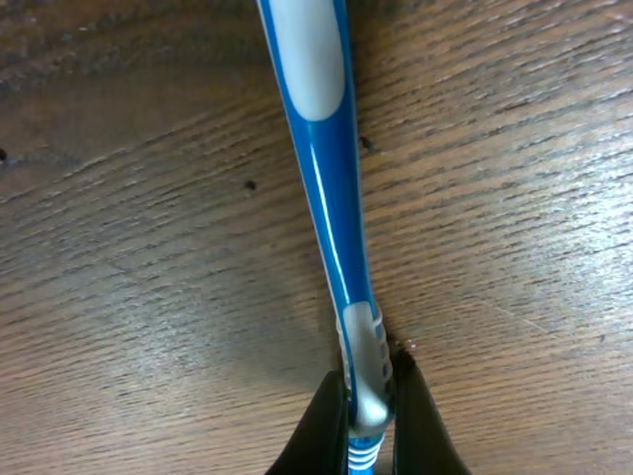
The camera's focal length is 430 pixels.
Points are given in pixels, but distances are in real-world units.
Measured point to point, the point at <468, 330> and the point at <207, 380> are 0.06 meters apart.
The z-distance from the camera to the point at <124, 44> is 0.06 meters.
From the viewpoint of this photo, the point at <207, 380> is 0.10 meters away.
From the look of it, the point at <542, 99> is 0.06 meters from the camera.
From the lens, the point at <524, 441> is about 0.10 meters away.
